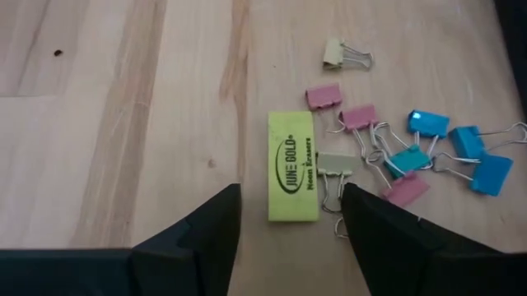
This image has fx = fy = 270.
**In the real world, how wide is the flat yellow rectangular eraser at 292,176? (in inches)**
0.8

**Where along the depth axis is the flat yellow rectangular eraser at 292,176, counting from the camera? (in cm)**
11.4

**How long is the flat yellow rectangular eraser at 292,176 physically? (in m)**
0.049

